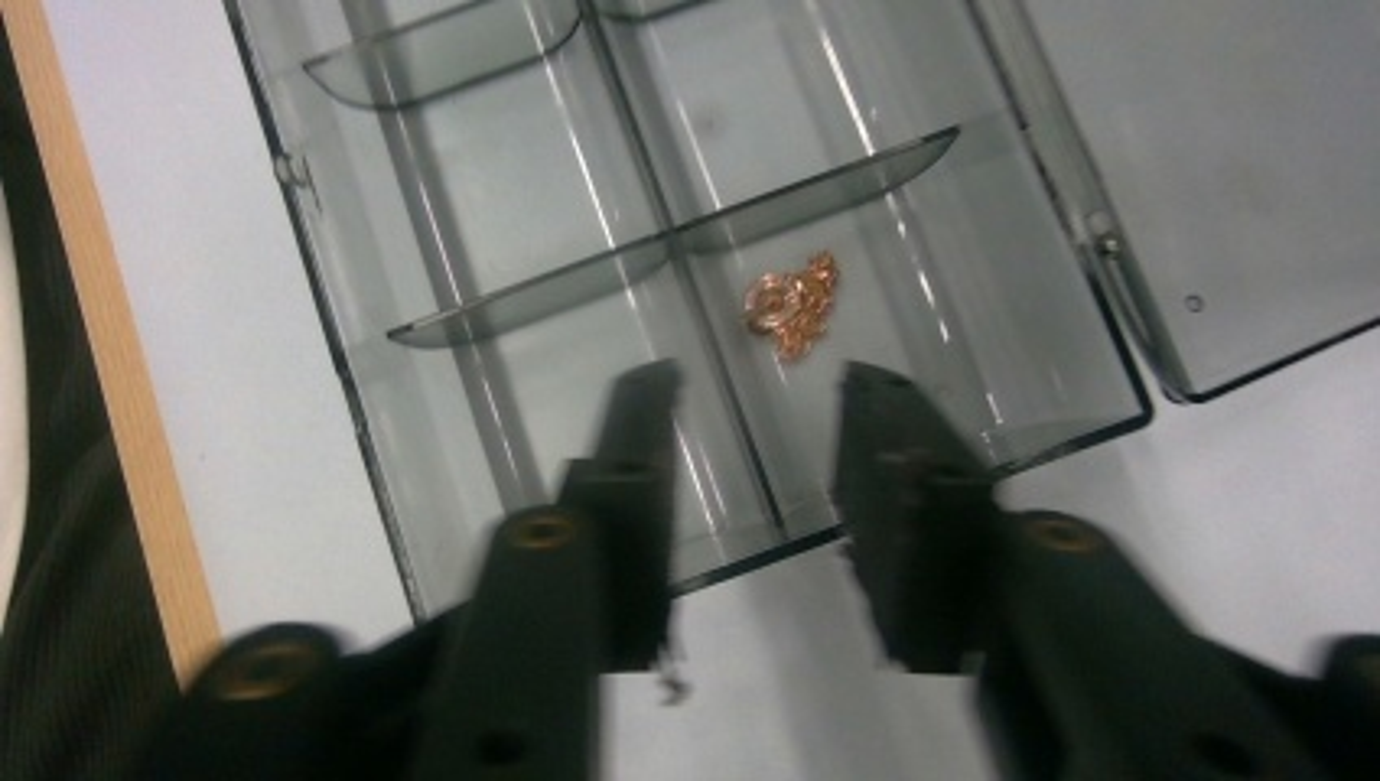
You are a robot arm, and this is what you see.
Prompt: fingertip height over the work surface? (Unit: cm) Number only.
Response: 4.6

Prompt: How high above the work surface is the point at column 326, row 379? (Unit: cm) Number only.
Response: 0.0

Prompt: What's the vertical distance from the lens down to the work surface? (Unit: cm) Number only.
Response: 15.8

